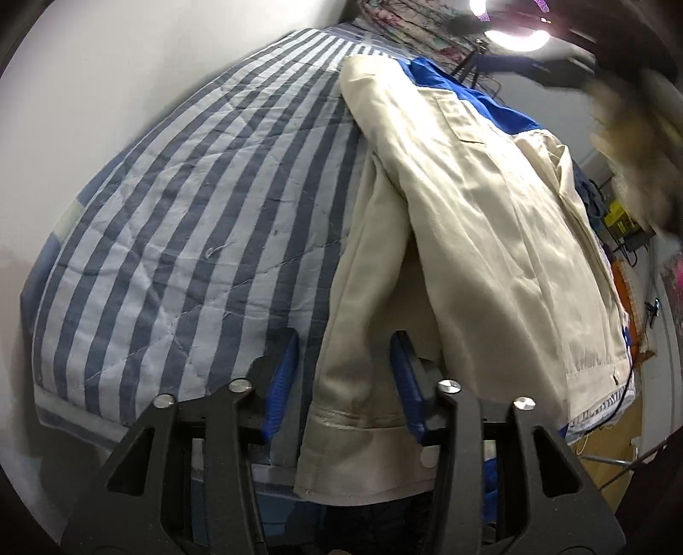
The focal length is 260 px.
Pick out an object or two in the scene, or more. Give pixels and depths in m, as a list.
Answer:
- sleeve cuff (354, 421): 0.106 m
- bed (179, 239): 0.133 m

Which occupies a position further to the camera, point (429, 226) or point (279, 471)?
point (429, 226)

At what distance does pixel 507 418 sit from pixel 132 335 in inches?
6.56

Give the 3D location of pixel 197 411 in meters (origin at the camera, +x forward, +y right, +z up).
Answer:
(0.064, -0.045, -0.044)

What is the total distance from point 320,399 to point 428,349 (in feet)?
0.214

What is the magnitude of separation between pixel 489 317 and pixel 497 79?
2032mm

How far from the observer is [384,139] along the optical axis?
0.172 m

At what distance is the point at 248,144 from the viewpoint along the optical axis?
18.2 cm

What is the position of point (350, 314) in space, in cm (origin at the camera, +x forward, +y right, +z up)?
(12.3, 0.4, -2.0)

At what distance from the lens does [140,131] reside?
0.525ft

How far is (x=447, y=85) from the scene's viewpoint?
0.419 m

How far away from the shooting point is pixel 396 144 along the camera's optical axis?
0.553 feet

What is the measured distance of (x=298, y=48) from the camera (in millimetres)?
321

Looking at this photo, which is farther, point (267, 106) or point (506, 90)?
point (506, 90)

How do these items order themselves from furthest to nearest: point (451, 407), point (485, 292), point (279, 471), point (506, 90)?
point (506, 90) → point (485, 292) → point (279, 471) → point (451, 407)

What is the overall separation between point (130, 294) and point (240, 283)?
66 millimetres

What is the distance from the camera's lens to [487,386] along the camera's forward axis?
11.6cm

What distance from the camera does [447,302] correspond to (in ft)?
0.417
